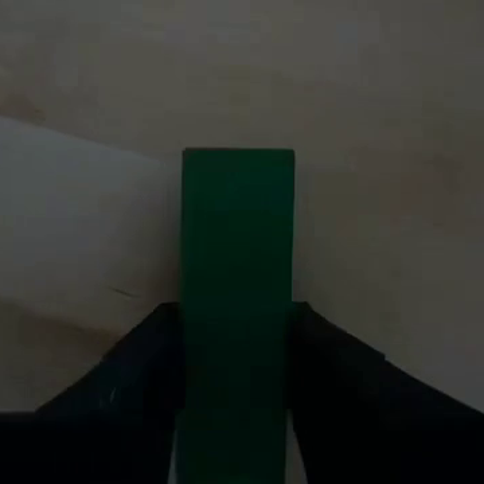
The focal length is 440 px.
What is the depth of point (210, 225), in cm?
9.1
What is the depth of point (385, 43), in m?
0.10
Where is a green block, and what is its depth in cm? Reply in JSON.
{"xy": [237, 180], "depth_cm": 9.0}
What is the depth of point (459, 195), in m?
0.10
